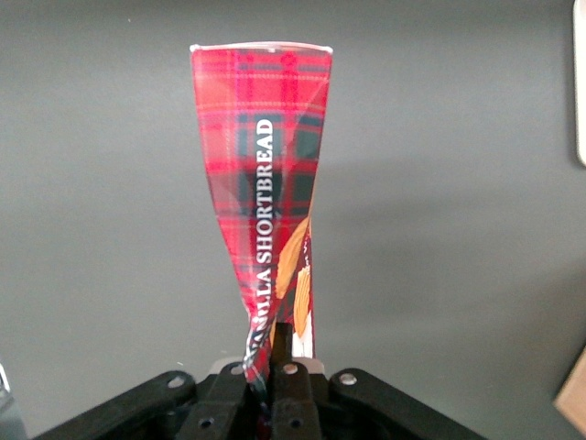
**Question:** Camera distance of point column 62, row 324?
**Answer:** 0.608 m

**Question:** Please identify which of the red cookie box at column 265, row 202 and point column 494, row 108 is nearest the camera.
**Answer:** the red cookie box at column 265, row 202

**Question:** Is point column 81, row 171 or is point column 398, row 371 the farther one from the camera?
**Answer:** point column 398, row 371

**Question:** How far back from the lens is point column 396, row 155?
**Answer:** 0.545 m

